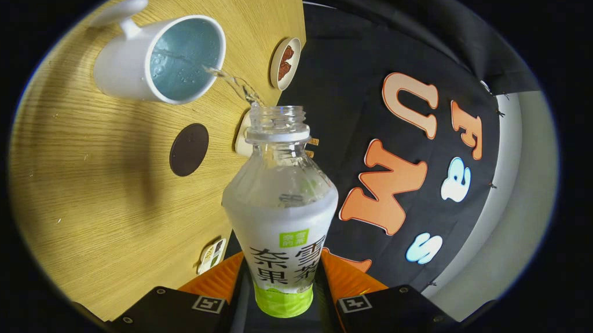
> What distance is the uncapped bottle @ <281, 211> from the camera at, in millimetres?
Seen from the camera, the uncapped bottle @ <281, 211> lies at a depth of 73 mm.
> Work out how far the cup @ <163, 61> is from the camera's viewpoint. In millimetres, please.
In camera coordinates, the cup @ <163, 61> has a depth of 113 mm.
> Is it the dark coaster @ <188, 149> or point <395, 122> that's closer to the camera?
Looking at the dark coaster @ <188, 149> and point <395, 122>, the camera sits closer to the dark coaster @ <188, 149>.
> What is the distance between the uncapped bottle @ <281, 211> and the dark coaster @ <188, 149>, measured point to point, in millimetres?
The dark coaster @ <188, 149> lies at a distance from the uncapped bottle @ <281, 211> of about 256 mm.
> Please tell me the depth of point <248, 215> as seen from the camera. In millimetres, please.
Point <248, 215> appears at a camera distance of 74 mm.
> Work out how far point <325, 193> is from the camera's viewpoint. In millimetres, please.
Point <325, 193> sits 84 mm from the camera.
